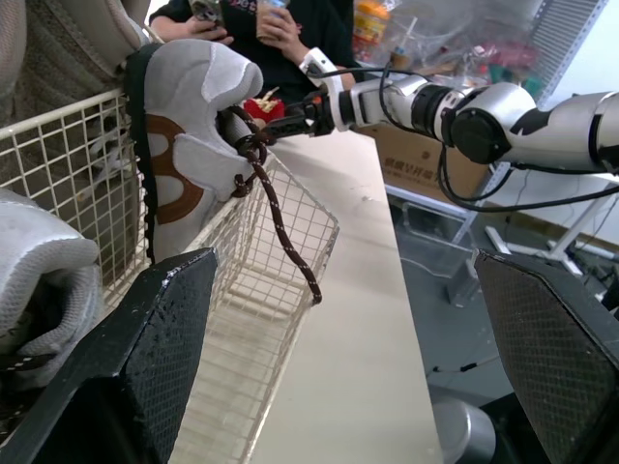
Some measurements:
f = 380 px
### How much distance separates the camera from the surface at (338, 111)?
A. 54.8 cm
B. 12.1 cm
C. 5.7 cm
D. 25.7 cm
A

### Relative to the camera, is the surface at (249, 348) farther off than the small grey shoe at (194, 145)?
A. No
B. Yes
B

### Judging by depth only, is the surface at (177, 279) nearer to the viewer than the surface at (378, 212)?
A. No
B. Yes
B

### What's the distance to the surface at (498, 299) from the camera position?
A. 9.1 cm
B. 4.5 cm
A

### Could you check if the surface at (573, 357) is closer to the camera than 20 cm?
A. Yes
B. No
A

